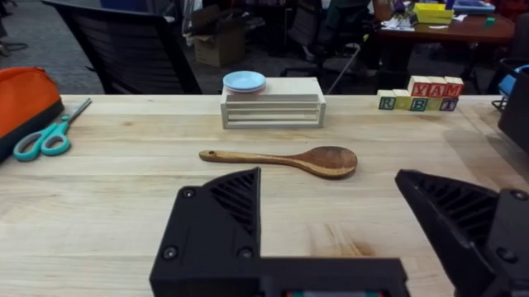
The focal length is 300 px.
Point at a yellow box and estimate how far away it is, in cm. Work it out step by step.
Pixel: (434, 12)
Edge pixels: (416, 14), (453, 14)
Apparent size = 453 - 416 = 37 px
Actual size: about 18.3 cm
Distance from the camera = focal length * actual size / apparent size = 300 * 18.3 / 37 = 148.4 cm
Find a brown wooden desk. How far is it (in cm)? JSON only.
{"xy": [450, 30], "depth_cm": 146.7}
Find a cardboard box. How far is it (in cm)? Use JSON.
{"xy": [220, 41], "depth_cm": 295.1}
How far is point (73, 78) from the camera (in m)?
2.799
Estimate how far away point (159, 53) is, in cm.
89.1
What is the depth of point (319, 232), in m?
0.362
